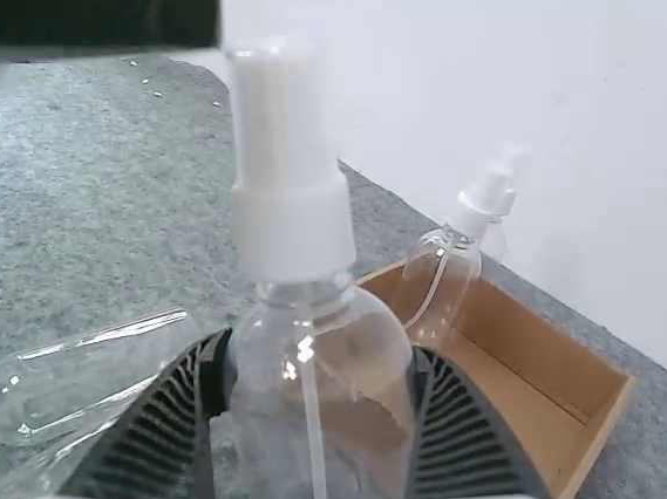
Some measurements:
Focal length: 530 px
Figure out whether point (658, 63) or point (249, 404) is nearer the camera.
point (249, 404)
Figure out whether point (603, 382) or point (92, 124) is nearer the camera.
point (603, 382)
Figure out whether point (52, 198) or point (354, 87) is nearer the camera.
point (52, 198)
Camera-to-point (415, 460) range?
around 9 cm
Based on this photo, what's the distance between point (415, 460) and point (658, 63)?
around 40 cm
